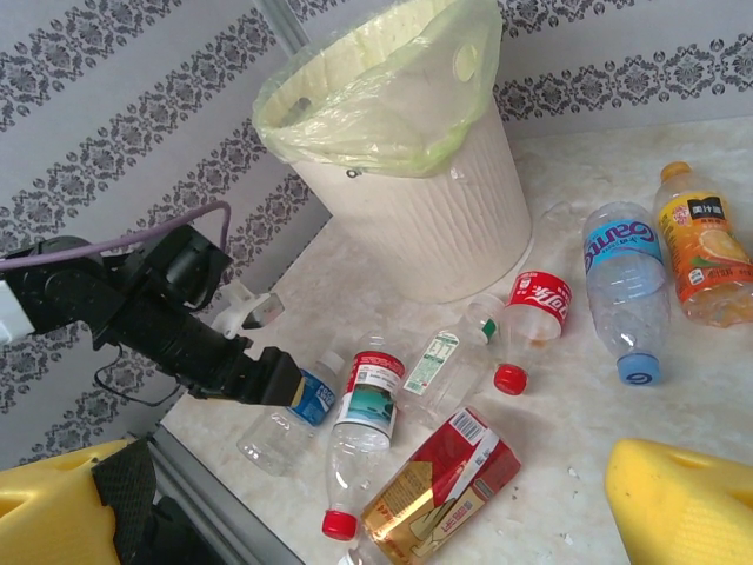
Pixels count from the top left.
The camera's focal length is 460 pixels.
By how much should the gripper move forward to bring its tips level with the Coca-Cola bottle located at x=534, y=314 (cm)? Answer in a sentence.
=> The forward distance from the fingertips along the tool axis to the Coca-Cola bottle located at x=534, y=314 is 34.1 centimetres.
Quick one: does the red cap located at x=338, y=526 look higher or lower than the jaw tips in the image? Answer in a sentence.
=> The red cap located at x=338, y=526 is lower in the image.
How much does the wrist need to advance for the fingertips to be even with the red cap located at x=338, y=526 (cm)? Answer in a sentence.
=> The approach depth from the fingertips to the red cap located at x=338, y=526 is about 21.9 centimetres.
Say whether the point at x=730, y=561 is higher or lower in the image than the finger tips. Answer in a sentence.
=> The point at x=730, y=561 is lower in the image.
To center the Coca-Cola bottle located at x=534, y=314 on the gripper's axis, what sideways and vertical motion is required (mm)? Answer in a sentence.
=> It's 161 millimetres right and 157 millimetres down in the gripper's frame.
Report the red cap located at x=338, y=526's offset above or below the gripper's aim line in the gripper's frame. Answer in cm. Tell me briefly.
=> Move 31.3 centimetres down.
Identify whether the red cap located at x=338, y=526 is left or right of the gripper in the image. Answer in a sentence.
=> Measured against the claw, the red cap located at x=338, y=526 lies left.
